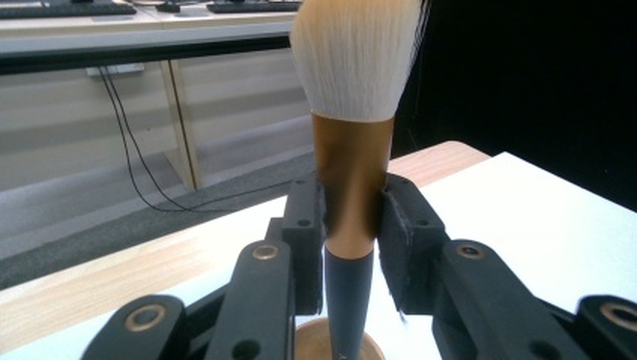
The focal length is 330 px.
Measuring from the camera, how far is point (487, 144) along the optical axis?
1185 millimetres

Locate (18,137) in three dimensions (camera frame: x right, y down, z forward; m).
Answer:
(-0.966, -0.139, 1.043)

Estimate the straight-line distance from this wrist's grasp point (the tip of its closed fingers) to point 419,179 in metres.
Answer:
0.441

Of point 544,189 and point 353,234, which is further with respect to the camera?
point 544,189

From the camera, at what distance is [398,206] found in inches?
3.13

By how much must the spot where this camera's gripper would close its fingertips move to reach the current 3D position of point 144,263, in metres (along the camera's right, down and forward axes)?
(-0.201, 0.084, 0.245)

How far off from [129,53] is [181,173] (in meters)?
0.813

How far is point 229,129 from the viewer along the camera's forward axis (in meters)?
1.512

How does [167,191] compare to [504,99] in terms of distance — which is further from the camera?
[167,191]

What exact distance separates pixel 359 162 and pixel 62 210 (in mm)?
1632

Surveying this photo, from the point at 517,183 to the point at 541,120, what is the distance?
0.652m

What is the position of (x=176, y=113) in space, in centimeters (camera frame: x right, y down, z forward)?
(-57.6, -27.2, 131.6)

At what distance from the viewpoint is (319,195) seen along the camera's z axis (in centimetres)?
8.5

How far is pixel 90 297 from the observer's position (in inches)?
12.60

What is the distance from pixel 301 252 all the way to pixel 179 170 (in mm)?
1610

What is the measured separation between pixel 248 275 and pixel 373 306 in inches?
10.59

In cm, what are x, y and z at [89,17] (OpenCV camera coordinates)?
(-80.5, -57.4, 113.5)

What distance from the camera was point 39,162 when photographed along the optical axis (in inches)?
43.60

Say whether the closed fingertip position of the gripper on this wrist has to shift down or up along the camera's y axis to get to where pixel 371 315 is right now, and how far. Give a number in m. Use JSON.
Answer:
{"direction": "down", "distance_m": 0.116}

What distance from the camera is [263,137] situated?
1.863 metres

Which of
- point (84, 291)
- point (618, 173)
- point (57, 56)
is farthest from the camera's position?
point (618, 173)

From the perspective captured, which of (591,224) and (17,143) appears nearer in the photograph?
(591,224)

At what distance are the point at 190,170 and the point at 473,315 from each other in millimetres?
1582

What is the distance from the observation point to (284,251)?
7.0cm

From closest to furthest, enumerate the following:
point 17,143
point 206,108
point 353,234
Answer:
1. point 353,234
2. point 17,143
3. point 206,108

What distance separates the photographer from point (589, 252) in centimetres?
37.8

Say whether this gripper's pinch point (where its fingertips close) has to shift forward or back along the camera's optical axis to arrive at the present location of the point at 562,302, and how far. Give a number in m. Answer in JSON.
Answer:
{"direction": "forward", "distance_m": 0.206}
